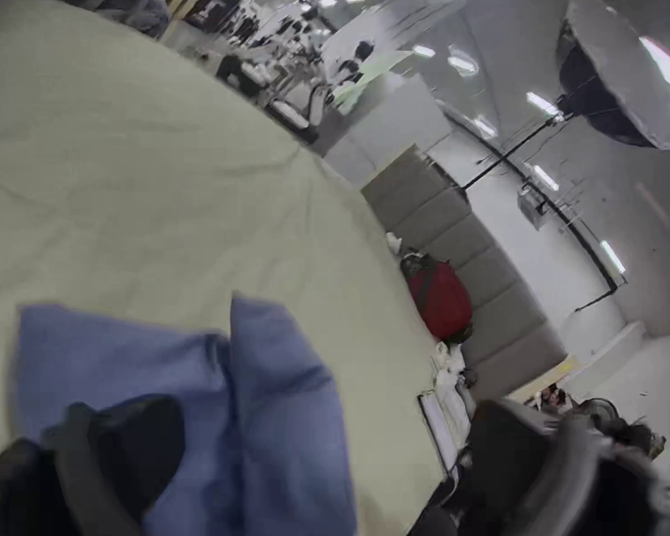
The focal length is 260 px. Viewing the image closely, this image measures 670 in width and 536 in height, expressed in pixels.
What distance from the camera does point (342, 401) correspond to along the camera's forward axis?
0.884 ft

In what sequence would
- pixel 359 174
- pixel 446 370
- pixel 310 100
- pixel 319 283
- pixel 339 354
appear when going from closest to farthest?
1. pixel 339 354
2. pixel 319 283
3. pixel 446 370
4. pixel 310 100
5. pixel 359 174

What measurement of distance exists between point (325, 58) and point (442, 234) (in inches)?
95.31

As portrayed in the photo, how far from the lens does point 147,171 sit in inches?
8.83

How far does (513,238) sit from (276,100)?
5.820 m

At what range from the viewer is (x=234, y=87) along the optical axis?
2.664 metres

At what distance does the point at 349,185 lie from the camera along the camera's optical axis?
1.154 meters

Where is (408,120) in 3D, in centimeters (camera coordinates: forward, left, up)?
(288.4, -95.2, 191.0)

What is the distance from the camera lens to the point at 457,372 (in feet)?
2.254

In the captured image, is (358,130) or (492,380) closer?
(492,380)

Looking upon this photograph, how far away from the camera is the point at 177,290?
0.188 meters

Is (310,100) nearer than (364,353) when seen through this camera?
No

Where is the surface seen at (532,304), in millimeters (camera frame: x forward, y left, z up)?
(684, -655, -113)

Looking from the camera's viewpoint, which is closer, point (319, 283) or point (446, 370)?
point (319, 283)

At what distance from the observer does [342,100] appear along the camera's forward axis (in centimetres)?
306.1

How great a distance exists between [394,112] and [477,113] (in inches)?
251.30

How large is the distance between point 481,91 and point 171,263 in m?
9.105

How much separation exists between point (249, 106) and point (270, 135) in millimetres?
182

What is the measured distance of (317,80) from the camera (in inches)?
95.13

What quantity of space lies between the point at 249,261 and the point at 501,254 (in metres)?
0.857

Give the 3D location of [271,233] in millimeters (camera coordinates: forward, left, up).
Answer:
(365, 93, 51)

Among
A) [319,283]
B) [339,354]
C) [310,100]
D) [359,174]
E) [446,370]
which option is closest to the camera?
[339,354]

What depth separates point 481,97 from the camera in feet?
19.760
